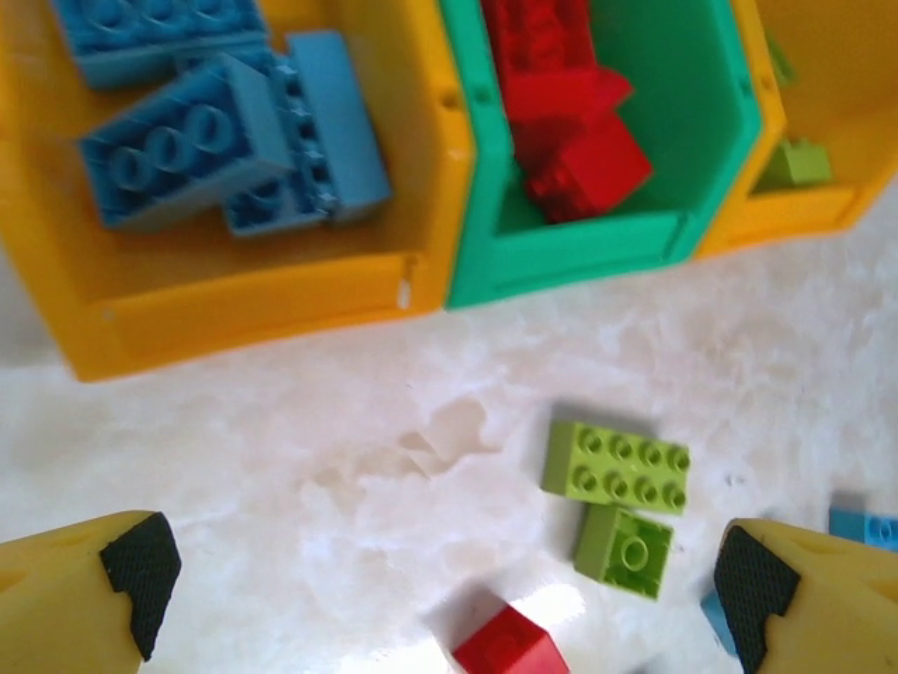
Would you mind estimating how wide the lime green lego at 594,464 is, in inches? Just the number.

1.2

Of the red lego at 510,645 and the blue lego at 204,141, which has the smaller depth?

blue lego

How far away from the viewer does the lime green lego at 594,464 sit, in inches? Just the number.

9.2

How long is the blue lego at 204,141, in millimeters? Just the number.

65

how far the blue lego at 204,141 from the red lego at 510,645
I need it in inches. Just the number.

8.2

